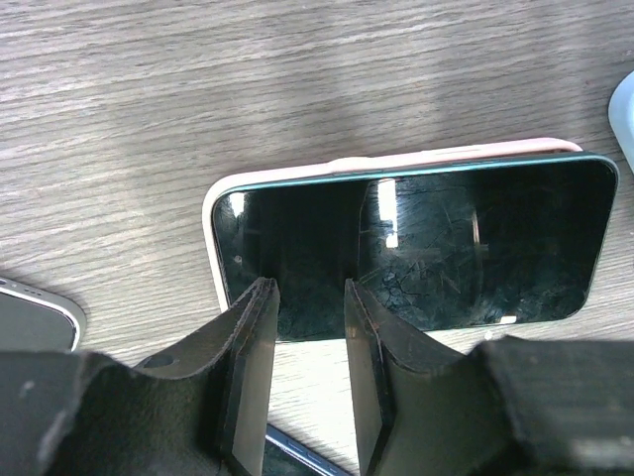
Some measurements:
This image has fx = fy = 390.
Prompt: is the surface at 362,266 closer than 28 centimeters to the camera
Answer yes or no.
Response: Yes.

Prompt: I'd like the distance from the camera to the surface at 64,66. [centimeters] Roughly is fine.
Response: Close to 12 centimeters.

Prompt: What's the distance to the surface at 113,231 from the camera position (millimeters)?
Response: Roughly 148 millimeters from the viewpoint.

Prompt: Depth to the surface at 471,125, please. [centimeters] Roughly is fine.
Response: Its depth is about 15 centimeters.

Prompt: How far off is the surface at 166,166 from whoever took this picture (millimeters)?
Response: The depth is 141 millimeters.

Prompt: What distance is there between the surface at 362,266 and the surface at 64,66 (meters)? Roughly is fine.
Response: Straight line: 0.12 meters.

